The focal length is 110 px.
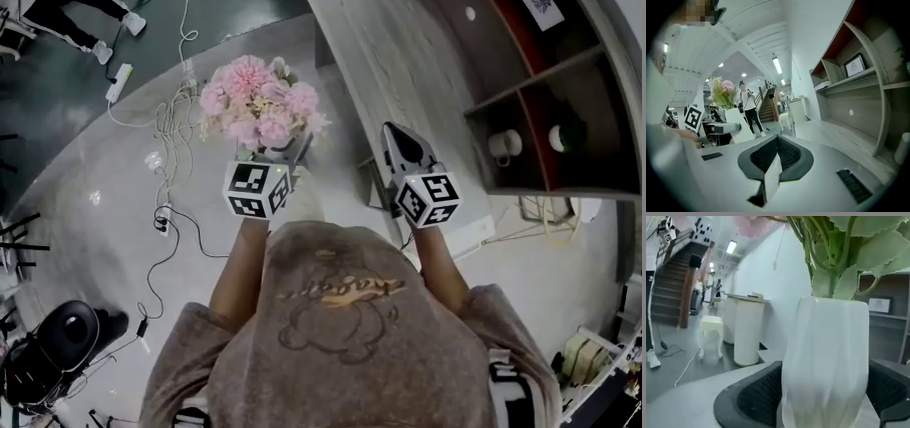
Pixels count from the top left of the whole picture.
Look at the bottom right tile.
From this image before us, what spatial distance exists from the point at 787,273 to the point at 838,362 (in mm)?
1421

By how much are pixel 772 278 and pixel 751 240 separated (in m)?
2.350

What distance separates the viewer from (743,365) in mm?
1361

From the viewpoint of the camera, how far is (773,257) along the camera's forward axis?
1.767 meters

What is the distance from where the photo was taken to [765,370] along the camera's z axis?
98mm

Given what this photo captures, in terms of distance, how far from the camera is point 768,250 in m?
2.019

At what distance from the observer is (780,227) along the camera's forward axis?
176.1cm

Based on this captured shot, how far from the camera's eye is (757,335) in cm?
141.3

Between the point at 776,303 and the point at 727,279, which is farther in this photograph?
the point at 727,279

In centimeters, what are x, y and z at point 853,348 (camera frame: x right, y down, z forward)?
(5.3, 2.2, 7.1)

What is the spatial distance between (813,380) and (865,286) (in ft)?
2.387

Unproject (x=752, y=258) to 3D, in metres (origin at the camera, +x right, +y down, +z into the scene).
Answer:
(-0.763, -1.618, 2.874)

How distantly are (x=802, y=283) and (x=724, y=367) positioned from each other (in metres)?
1.202

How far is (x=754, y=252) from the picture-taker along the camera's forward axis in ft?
9.263

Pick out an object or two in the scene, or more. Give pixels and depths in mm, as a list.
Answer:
- white faceted vase [824, 373]: 79 mm

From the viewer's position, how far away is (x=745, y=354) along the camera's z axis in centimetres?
136.6

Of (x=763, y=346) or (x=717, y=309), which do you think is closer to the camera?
(x=763, y=346)
